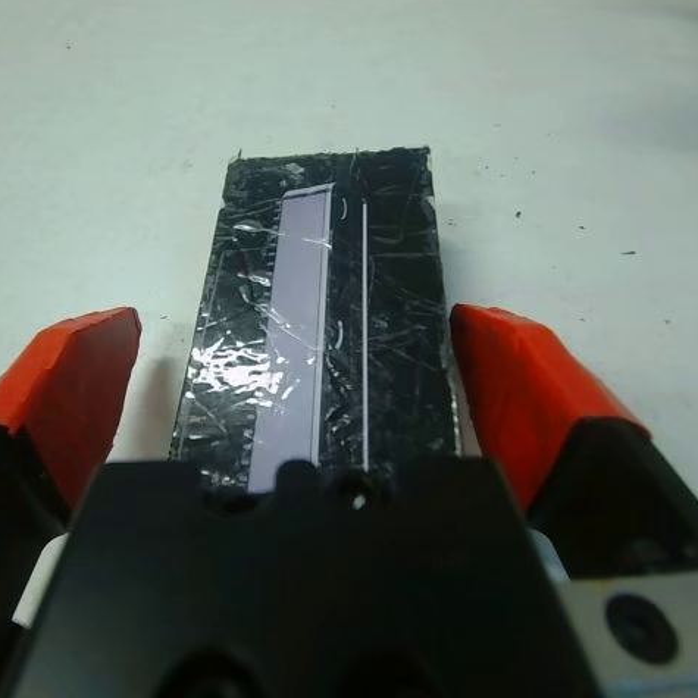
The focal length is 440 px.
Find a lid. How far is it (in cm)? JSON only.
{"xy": [318, 331], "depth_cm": 10.9}
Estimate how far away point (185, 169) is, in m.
0.182
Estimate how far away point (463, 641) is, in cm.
4.2
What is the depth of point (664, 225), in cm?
15.1
